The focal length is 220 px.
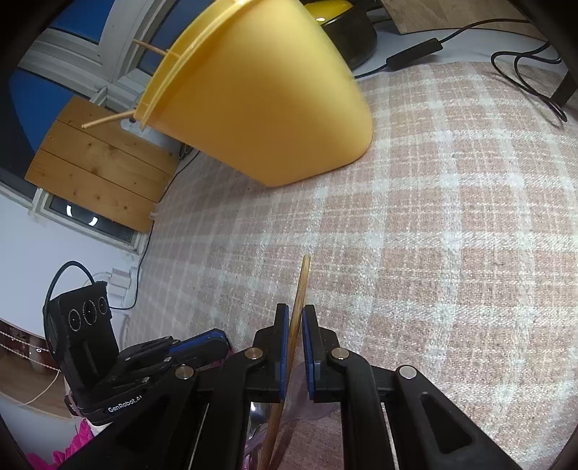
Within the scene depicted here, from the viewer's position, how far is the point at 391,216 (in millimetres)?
127

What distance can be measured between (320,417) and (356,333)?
0.061 meters

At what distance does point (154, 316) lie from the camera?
0.320 metres

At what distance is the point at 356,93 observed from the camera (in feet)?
0.400

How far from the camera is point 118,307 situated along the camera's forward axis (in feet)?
1.413

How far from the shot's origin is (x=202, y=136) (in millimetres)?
131

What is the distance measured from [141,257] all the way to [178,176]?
9.11 inches

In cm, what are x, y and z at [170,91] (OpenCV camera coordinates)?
(-6.7, -8.8, 8.5)

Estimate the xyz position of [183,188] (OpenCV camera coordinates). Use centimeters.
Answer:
(-22.4, -13.2, 41.2)

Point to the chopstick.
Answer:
[298,297]

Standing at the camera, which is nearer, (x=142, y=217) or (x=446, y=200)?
(x=446, y=200)

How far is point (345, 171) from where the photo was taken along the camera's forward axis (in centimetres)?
16.0

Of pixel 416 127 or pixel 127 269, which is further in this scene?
pixel 127 269

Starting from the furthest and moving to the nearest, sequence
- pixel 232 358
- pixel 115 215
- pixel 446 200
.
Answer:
pixel 115 215 → pixel 446 200 → pixel 232 358

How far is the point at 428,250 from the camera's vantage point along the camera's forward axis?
0.347 ft

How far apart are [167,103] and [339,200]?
0.438ft

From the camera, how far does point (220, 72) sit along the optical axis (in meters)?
0.080

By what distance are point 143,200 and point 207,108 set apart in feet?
1.725
